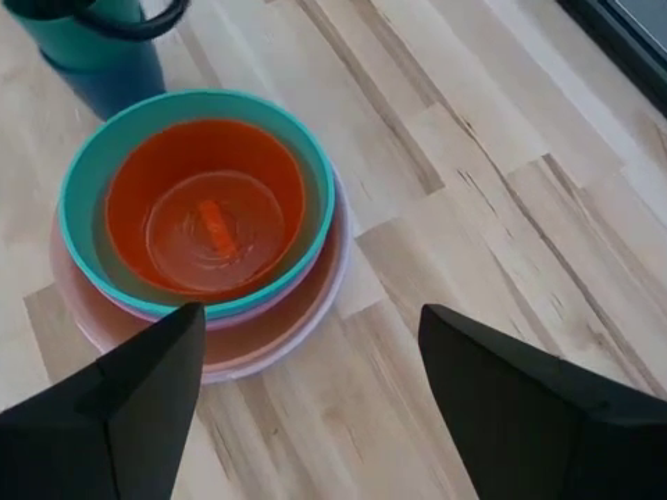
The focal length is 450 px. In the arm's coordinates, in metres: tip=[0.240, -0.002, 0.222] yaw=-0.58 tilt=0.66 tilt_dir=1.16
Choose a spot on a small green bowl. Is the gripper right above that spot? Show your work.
Small green bowl: pixel (182, 106)
Where the gripper would land: (329, 367)
Offset right in the picture ≈ -0.083 m
Offset up in the picture ≈ 0.155 m
Picture right, in the arm's axes = (cos(yaw), sin(yaw)) = (cos(-0.58), sin(-0.58)) = (0.836, -0.548)
Picture up, in the arm's axes = (-sin(yaw), cos(yaw)) = (0.548, 0.836)
Move = offset right · picture right + offset up · picture up = -0.083 · (0.836, -0.548) + 0.155 · (0.548, 0.836) = (0.016, 0.175) m
Target = tip + move = (0.240, -0.002) + (0.016, 0.175) = (0.256, 0.173) m
Distance to move = √(0.016² + 0.175²) = 0.176 m
Lined up (within 0.02 m)? 0.176 ≥ 0.02, so no
